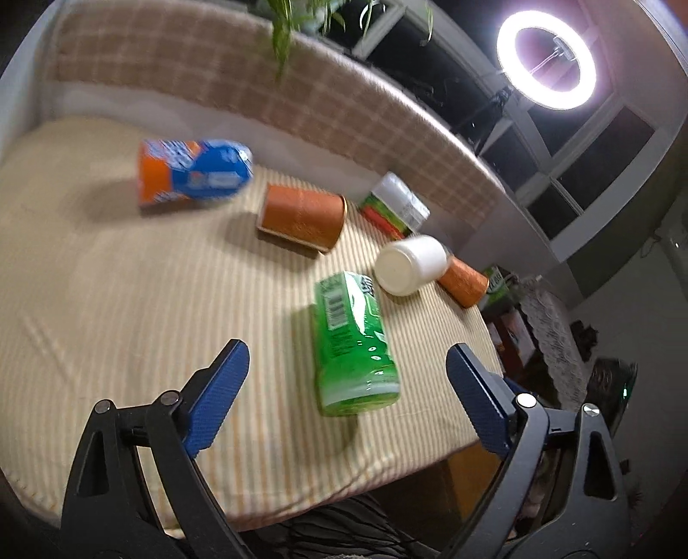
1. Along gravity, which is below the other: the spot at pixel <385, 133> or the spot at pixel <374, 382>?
The spot at pixel <374, 382>.
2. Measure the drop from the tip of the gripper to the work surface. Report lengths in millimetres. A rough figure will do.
Around 108 mm.
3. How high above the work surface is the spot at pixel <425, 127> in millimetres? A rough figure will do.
Around 181 mm.
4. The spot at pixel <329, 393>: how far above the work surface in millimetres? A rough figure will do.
Around 35 mm.
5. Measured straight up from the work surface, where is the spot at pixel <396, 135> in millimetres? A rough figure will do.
Around 139 mm.
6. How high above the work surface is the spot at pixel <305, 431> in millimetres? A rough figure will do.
Around 0 mm.
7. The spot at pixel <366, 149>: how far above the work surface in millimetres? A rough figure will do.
Around 93 mm.
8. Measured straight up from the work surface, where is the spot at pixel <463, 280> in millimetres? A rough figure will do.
Around 45 mm.
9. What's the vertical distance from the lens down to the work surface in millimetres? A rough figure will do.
Around 209 mm.
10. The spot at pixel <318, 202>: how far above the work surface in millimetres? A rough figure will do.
Around 64 mm.
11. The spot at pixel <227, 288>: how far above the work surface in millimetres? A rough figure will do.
Around 0 mm.
